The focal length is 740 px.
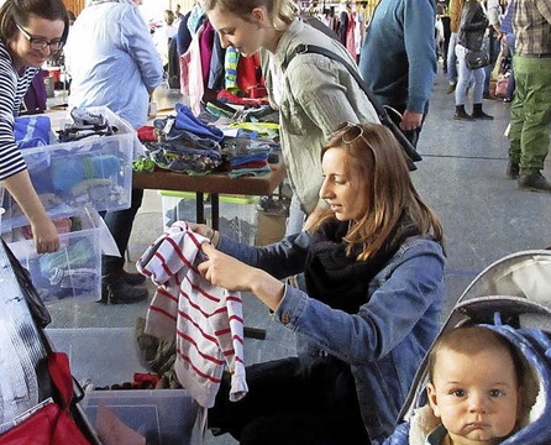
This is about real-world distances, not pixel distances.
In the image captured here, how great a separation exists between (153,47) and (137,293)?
116 centimetres

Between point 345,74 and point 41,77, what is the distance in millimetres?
4008

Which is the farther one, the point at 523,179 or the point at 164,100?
the point at 164,100

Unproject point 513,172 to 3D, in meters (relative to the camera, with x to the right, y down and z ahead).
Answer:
(1.87, -0.39, 5.73)

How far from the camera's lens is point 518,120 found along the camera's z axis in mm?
5471

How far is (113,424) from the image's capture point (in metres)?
1.94

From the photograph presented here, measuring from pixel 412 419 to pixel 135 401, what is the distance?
897 millimetres

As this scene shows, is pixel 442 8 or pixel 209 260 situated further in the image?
pixel 442 8

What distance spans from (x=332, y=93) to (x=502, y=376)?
122cm

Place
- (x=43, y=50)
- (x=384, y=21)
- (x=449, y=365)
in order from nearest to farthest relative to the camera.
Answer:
(x=449, y=365) → (x=43, y=50) → (x=384, y=21)

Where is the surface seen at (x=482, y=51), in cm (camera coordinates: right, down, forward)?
(235, -194, 825)

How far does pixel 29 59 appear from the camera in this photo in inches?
90.8

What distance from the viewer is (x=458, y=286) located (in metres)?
3.62

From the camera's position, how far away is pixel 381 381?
174 cm

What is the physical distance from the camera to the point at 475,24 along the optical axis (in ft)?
26.8

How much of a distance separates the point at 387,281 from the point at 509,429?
1.69ft

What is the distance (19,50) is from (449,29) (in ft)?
35.1

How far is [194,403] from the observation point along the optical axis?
6.60 ft

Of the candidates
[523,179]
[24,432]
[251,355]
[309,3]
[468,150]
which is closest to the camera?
[24,432]

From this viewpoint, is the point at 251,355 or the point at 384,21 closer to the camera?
the point at 251,355

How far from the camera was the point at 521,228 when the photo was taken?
450cm

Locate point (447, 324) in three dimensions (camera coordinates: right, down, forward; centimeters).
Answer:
(33, 19, 140)

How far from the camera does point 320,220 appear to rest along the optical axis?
1.96m
